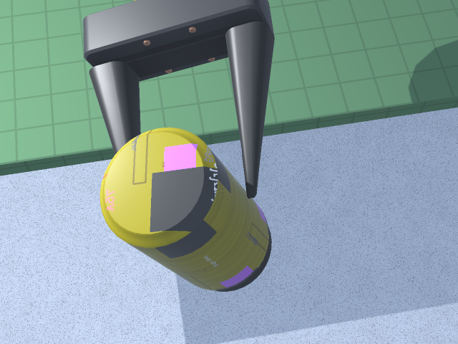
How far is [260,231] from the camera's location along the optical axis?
0.472 metres

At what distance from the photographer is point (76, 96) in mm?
903

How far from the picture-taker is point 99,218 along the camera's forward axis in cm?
161.2

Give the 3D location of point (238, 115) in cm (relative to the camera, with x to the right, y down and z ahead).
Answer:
(0.6, -3.7, 46.7)

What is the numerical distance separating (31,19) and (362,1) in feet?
1.468

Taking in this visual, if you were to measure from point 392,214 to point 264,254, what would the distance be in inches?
46.41

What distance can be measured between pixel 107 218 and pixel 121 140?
3.77 inches

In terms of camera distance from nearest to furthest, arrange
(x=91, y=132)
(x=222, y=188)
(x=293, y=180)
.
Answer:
1. (x=222, y=188)
2. (x=91, y=132)
3. (x=293, y=180)

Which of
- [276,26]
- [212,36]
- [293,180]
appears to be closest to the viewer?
[212,36]

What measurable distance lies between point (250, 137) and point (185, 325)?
1095 millimetres

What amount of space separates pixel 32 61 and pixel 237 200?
1.928ft

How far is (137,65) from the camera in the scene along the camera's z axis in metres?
0.514

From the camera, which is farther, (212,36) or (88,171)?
(88,171)

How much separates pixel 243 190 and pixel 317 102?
46.6cm

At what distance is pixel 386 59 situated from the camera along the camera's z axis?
0.927 metres

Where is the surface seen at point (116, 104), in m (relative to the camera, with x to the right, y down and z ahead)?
(-0.078, -0.046, 0.496)

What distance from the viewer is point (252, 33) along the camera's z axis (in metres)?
0.478

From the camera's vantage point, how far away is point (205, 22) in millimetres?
486

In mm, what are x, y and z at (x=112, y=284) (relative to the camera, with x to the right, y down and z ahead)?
(-250, 241, 1539)

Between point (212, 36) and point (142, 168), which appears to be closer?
point (142, 168)

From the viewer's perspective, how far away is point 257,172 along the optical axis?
1.499 ft

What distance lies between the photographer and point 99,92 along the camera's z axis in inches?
19.79
